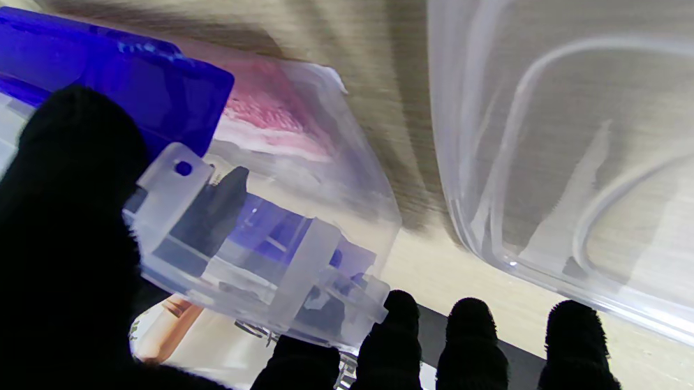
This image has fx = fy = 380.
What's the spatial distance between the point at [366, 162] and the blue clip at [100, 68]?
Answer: 9.3 cm
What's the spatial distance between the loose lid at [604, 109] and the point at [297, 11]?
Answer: 7.2 cm
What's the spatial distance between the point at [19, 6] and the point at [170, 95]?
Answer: 17.2 cm
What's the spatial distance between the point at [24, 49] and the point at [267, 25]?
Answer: 9.6 cm
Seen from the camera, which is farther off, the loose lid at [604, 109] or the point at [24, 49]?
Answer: the point at [24, 49]
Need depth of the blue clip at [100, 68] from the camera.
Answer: 10.6 cm
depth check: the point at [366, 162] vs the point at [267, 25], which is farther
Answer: the point at [366, 162]
